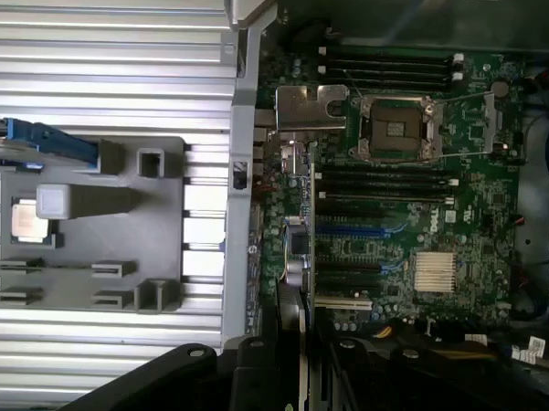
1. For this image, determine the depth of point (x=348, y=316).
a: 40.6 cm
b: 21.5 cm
a
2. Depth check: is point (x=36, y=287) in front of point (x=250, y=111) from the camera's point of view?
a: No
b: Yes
a
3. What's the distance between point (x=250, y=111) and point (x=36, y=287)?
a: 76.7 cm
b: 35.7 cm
b
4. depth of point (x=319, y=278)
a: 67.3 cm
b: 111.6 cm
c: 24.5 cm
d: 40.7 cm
d
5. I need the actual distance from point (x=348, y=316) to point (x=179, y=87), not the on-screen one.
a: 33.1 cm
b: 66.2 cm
a
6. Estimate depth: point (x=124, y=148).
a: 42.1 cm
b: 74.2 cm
a
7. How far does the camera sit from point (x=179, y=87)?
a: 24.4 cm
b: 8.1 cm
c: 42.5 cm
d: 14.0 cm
c
